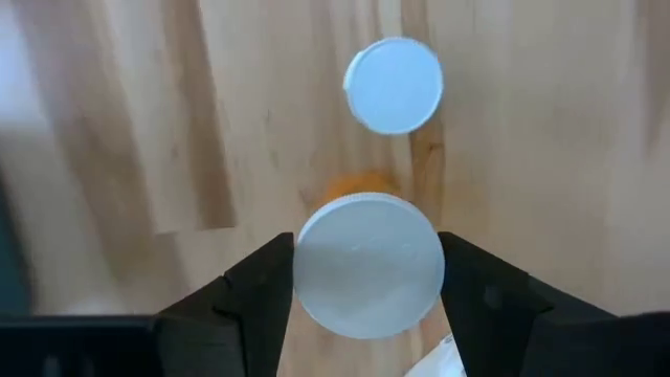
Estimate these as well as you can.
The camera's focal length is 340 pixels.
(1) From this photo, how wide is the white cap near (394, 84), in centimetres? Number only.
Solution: 2.7
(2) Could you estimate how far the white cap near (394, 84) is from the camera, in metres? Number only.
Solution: 0.097
